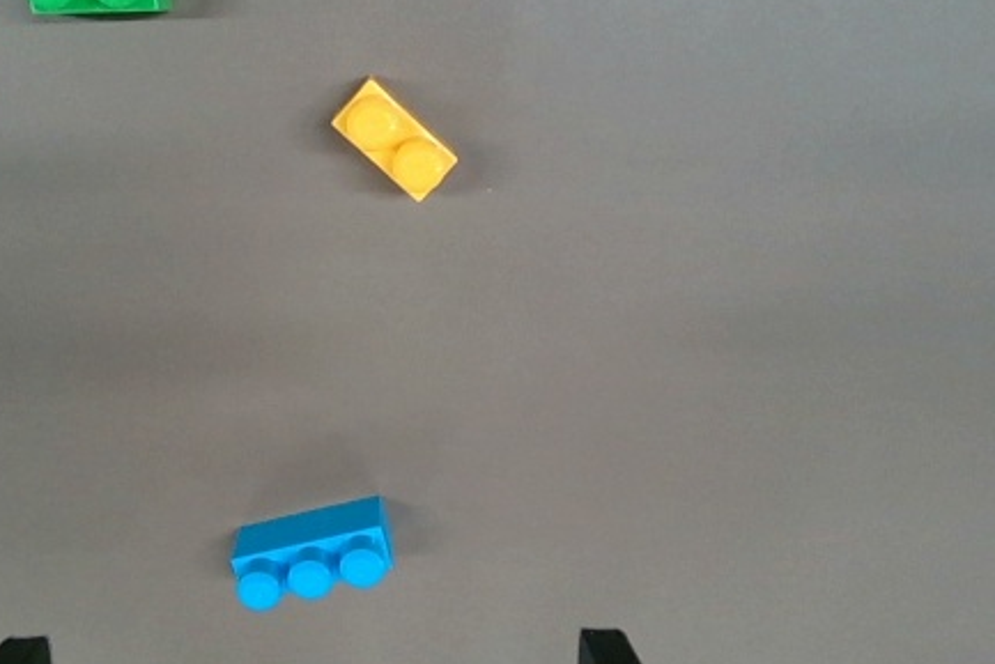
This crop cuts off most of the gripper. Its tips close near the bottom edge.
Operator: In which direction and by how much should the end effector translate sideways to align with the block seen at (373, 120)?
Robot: Right: 0.8 cm
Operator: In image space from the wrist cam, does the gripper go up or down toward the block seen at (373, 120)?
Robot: Up
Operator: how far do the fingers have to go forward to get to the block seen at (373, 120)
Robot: 30.4 cm
